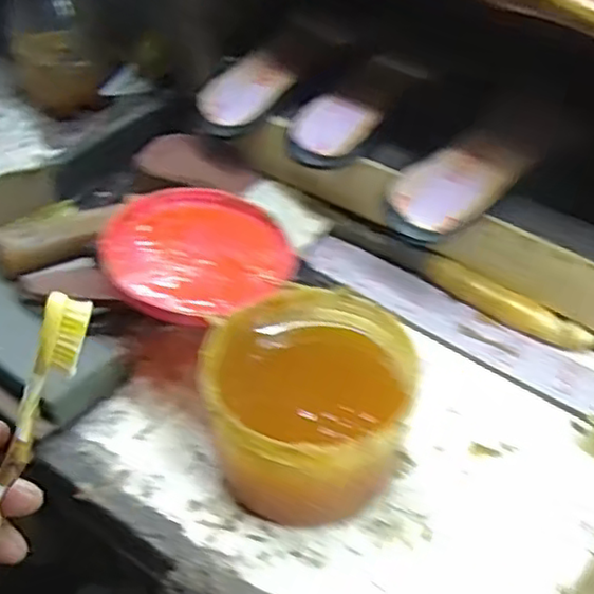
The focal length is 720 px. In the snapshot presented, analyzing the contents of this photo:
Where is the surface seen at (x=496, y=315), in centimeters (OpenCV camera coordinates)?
(14.9, 1.4, 53.8)

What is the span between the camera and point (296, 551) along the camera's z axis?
15.79 inches

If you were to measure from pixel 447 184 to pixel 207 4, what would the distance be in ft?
0.866

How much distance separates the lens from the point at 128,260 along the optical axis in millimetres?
458

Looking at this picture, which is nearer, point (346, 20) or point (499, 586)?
point (499, 586)

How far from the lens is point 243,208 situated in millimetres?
496

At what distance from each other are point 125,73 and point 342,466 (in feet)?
1.604

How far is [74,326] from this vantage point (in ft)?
0.888

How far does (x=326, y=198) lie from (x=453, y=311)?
139mm

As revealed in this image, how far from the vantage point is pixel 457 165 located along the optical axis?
517 mm

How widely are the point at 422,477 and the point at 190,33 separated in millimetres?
414

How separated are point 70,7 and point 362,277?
39.8cm

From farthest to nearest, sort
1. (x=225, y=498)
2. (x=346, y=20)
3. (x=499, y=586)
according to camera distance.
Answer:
(x=346, y=20), (x=225, y=498), (x=499, y=586)

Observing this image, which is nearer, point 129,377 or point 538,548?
point 538,548

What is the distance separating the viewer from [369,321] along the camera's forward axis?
1.432 ft

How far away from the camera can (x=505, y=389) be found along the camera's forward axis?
492 mm

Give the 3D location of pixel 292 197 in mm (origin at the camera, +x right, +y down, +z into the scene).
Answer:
(-4, -83, 610)

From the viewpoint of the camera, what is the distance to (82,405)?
467 millimetres

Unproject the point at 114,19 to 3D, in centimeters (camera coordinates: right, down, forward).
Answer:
(-17.8, -26.8, 72.4)

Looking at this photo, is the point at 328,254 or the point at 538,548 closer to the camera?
the point at 538,548

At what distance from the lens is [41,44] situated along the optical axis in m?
0.724

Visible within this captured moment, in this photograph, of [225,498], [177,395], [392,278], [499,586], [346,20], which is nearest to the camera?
[499,586]

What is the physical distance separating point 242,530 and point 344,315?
0.143 meters
